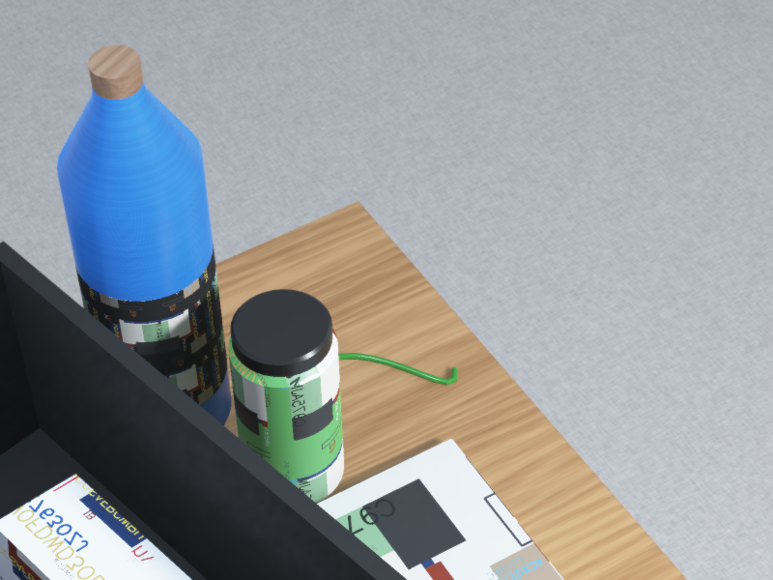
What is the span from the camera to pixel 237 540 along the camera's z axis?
3.742ft

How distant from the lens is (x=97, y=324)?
3.757 ft

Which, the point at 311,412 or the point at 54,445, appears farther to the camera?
the point at 54,445

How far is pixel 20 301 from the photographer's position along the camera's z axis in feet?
3.919

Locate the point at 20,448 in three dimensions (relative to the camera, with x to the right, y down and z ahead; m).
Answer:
(-0.249, 0.108, 1.294)

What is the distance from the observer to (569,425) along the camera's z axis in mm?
2489

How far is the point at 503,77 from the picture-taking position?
296.0 centimetres

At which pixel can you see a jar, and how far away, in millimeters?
(289, 388), 1163 millimeters

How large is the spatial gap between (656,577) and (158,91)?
1877mm

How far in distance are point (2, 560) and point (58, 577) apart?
0.187 ft

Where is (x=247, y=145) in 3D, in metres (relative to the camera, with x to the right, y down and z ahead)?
(-0.209, -0.218, 2.864)

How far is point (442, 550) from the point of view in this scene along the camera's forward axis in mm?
1223

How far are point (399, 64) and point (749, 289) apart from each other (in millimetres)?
689

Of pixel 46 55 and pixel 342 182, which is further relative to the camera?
pixel 46 55

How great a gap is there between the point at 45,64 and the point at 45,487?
1823 mm

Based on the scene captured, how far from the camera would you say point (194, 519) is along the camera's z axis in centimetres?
117.5

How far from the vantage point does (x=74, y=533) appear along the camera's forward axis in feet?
3.691

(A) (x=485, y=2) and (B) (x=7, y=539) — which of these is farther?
(A) (x=485, y=2)
